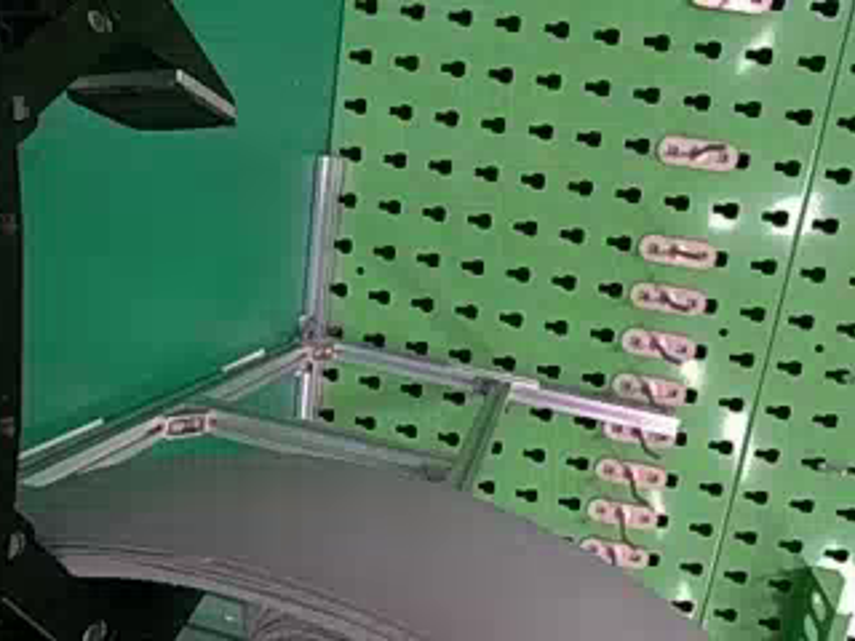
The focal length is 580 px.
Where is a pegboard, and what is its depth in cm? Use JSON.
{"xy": [514, 100], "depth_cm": 58.9}
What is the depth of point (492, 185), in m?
0.606
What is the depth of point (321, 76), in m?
0.579
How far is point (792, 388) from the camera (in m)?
0.608
